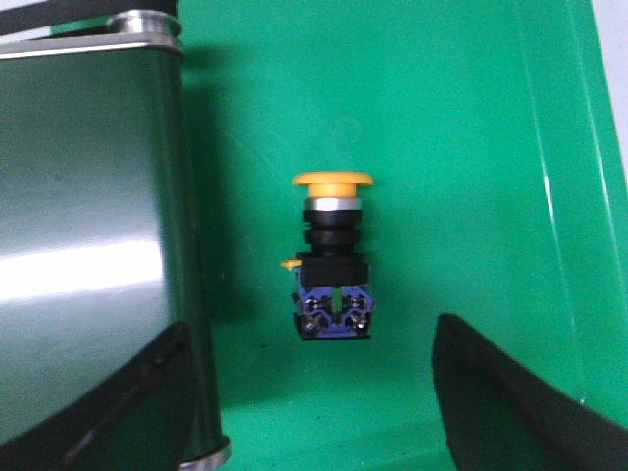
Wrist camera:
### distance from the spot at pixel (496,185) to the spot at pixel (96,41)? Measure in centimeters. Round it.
21 cm

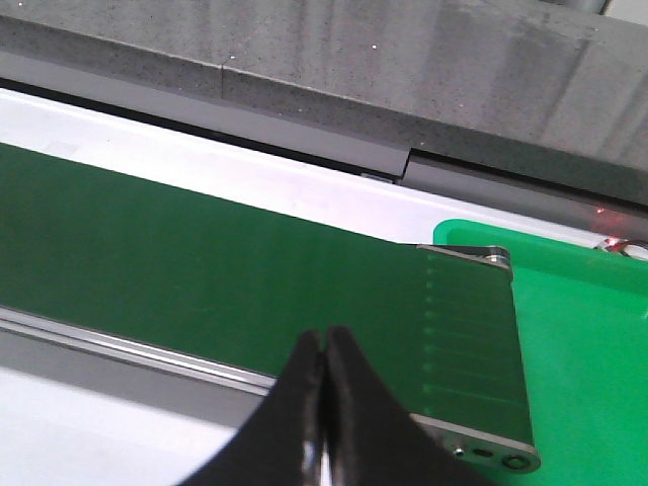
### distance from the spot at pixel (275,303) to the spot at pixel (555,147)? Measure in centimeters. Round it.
36 cm

